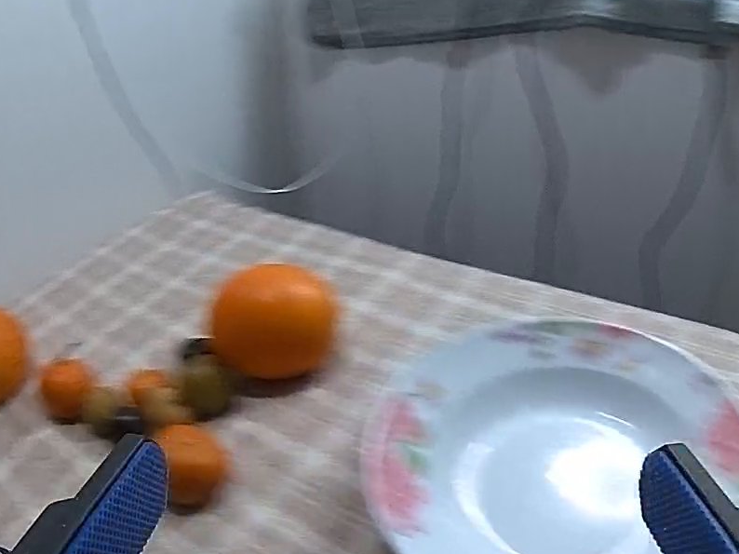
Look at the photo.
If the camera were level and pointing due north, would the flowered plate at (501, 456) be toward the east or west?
east
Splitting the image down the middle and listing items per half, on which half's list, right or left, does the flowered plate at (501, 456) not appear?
left
